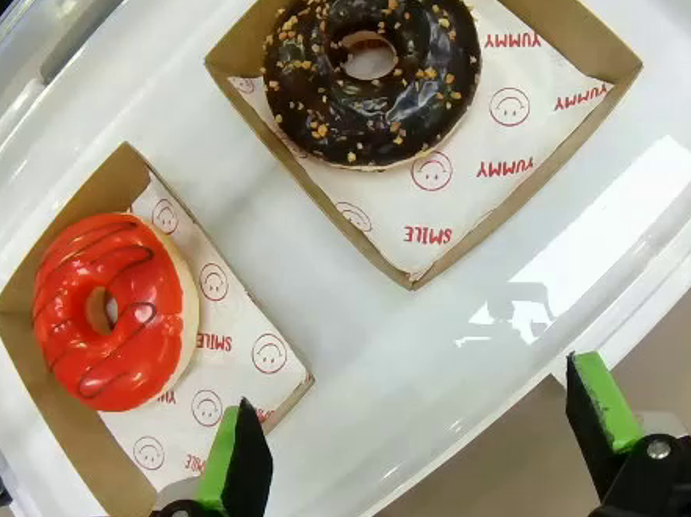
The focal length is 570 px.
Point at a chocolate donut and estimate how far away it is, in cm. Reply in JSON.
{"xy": [353, 122], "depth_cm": 22.3}
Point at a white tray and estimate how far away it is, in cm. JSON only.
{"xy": [416, 370], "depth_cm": 23.6}
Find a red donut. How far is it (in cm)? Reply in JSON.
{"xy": [113, 253], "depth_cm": 24.1}
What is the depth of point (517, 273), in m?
0.232
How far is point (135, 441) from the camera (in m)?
0.259
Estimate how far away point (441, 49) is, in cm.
22.3
